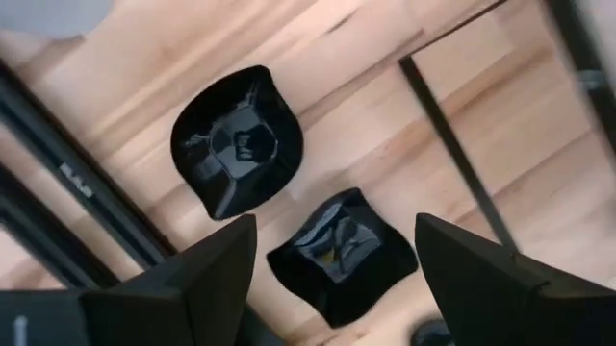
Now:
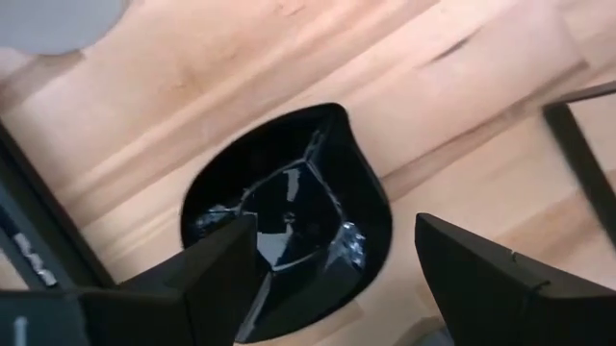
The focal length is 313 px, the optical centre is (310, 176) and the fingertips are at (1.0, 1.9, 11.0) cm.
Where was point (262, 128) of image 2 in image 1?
[216, 84]
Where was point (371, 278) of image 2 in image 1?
[292, 174]
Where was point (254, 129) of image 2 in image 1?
[212, 85]
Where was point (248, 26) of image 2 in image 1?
[201, 15]
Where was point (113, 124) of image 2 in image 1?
[113, 87]
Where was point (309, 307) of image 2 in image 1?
[259, 194]
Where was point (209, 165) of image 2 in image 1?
[184, 111]
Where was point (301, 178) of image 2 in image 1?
[248, 115]
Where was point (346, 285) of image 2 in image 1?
[279, 180]
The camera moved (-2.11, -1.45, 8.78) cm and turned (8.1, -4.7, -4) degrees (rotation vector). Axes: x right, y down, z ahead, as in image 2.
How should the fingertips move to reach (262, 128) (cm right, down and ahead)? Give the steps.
Same point in image 1: (216, 84)
Lens distortion: small, but the parallax is too slight for a reliable depth
Depth by eye ≈ 13.6 cm
Right of the camera = (x − centre x) × depth / focal length = (262 − 310) × 13.6 / 313 = -2.1 cm
Down from the camera = (y − centre y) × depth / focal length = (128 − 176) × 13.6 / 313 = -2.1 cm
Offset = (right, down, depth) − fingertips = (-2.1, -2.1, 13.6) − (1.0, 1.9, 11.0) = (-3.1, -4.0, 2.6) cm
If I closed now, would that point be between the fingertips? no
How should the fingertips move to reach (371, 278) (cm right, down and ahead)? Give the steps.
Same point in image 1: (292, 174)
Lens distortion: small
Without the rotation = (292, 174) rotated by (-8.1, 4.7, 4) degrees = (316, 218)
Disparity in y = 218 − 278 = -60 px
Pixels from centre = 218 − 176 = 42 px
Depth = (focal length × move down − pixels from centre × move ahead) / disparity = (313 × (-1.45) − 42 × 8.78) / (-60) = (-453.85 − 368.76) / (-60) = -822.61 / (-60) = 13.7 cm
Right of the camera = (x − centre x) × depth / focal length = (371 − 310) × 13.7 / 313 = 2.7 cm
Down from the camera = (y − centre y) × depth / focal length = (278 − 176) × 13.7 / 313 = 4.5 cm
Offset = (right, down, depth) − fingertips = (2.7, 4.5, 13.7) − (1.0, 1.9, 11.0) = (1.7, 2.6, 2.7) cm
If I closed now, would that point be between the fingertips? no
